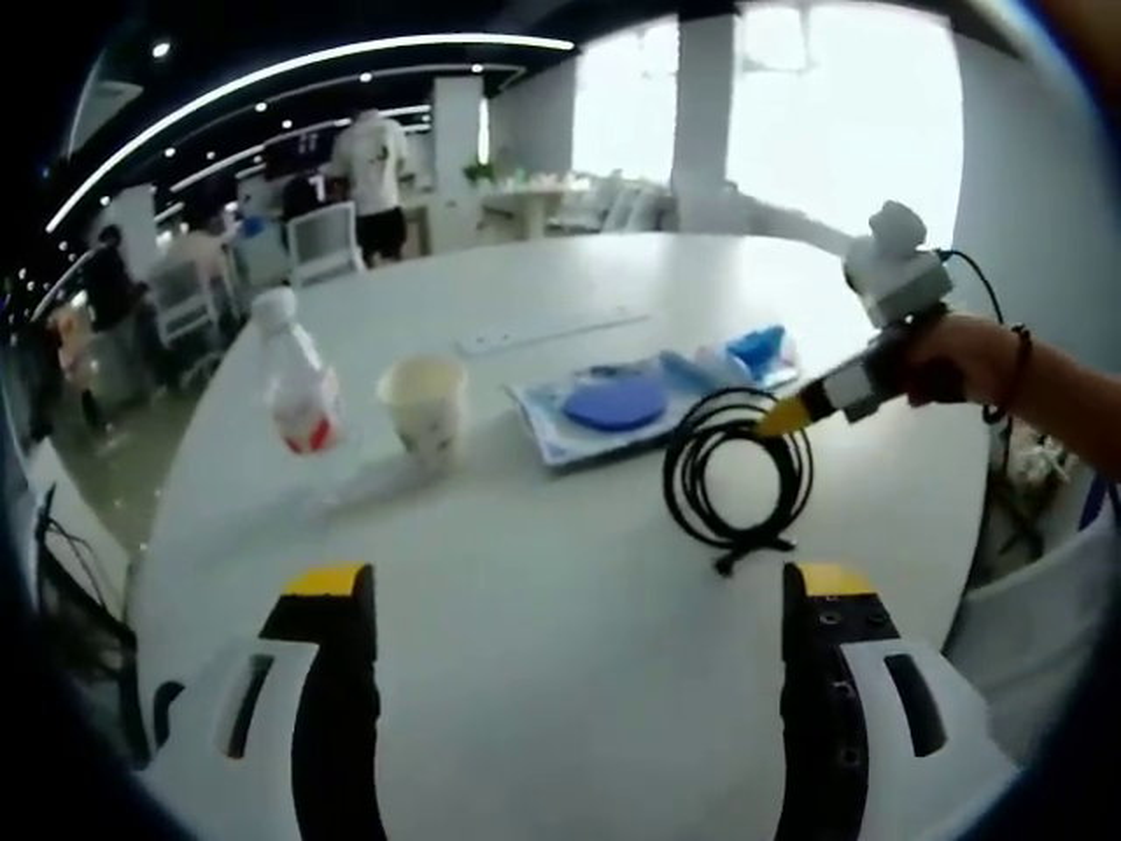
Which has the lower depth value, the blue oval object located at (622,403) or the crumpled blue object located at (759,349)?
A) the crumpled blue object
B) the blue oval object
B
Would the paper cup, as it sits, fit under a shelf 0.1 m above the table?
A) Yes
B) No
A
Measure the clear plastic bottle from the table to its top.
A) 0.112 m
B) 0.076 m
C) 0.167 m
C
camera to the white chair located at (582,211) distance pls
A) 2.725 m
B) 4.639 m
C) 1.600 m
A
